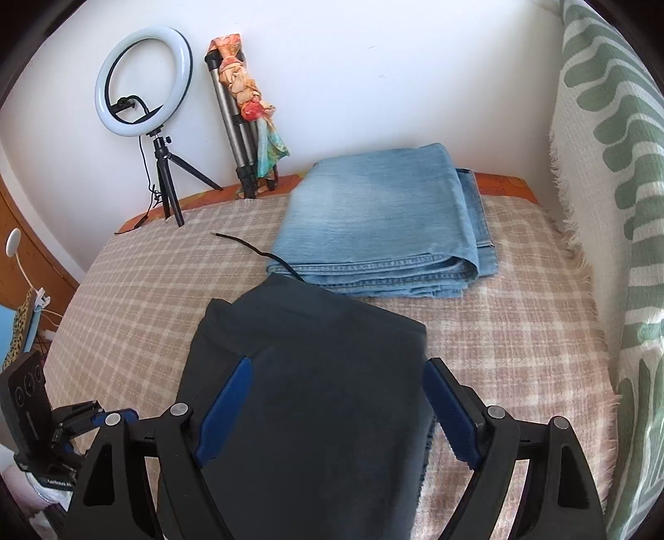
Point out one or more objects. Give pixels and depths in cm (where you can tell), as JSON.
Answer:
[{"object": "dark pants", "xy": [307, 395], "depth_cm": 18.4}, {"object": "folded jeans", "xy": [381, 220], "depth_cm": 29.5}, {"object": "black cord", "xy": [257, 250]}]

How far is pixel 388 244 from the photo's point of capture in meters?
0.270

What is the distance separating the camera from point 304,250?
292 mm

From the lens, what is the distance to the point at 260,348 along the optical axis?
0.721 feet

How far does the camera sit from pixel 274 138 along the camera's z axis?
385mm

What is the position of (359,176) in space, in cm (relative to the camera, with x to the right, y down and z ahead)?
(3.7, -16.5, 35.5)

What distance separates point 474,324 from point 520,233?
0.569 ft

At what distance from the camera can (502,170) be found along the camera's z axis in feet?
1.259

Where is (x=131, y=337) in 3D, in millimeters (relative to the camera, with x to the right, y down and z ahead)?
(-324, 79, 309)

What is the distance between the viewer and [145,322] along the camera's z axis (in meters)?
0.320

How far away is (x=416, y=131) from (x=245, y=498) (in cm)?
53.9

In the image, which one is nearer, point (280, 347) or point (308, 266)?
point (280, 347)

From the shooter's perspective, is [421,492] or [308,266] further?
[308,266]

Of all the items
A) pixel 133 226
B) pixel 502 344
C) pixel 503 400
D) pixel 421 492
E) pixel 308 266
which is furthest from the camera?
pixel 133 226

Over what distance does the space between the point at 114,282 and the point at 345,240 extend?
53.2cm

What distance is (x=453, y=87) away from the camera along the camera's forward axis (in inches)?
11.30

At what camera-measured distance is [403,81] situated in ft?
0.991

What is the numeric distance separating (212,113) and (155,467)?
592 millimetres
